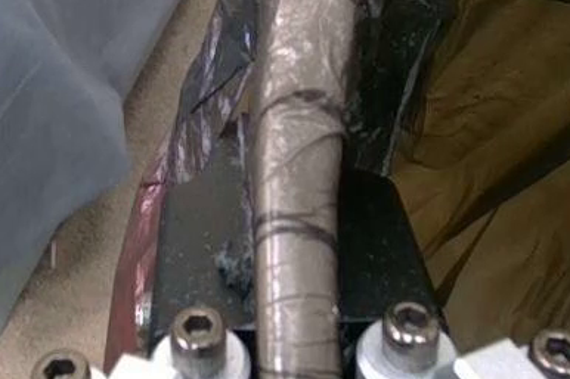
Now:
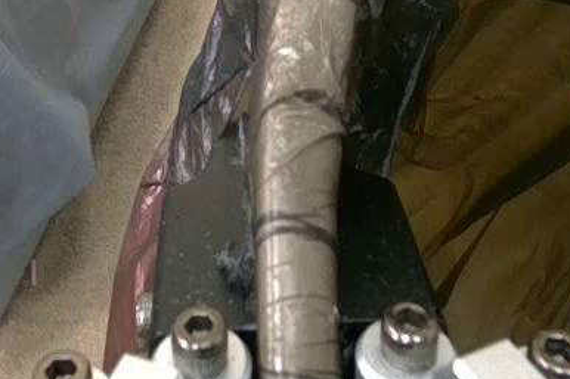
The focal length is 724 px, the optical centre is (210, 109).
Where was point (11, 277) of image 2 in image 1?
[32, 259]
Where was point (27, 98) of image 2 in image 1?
[66, 85]
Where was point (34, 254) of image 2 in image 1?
[54, 235]
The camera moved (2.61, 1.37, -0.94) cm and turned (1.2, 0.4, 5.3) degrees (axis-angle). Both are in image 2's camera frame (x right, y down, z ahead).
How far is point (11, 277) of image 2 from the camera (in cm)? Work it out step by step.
Same point in image 1: (32, 259)
Lens distortion: small, but non-square pixels can throw off triangulation
Depth: about 66.3 cm
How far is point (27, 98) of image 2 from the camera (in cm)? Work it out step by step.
Same point in image 1: (66, 85)
Lens distortion: small
Without the rotation = (66, 85) rotated by (-1.2, -0.4, -5.3) degrees = (60, 114)
Shift in x = 60 - 27 = 33 px
Pixels from centre = 60 - 210 = -150 px
Depth = (focal length * move right - pixels from centre * move ahead) / shift = (724 * 2.61 - (-150) * (-0.94)) / 33 = (1889.64 - 141) / 33 = 1748.64 / 33 = 53.0 cm
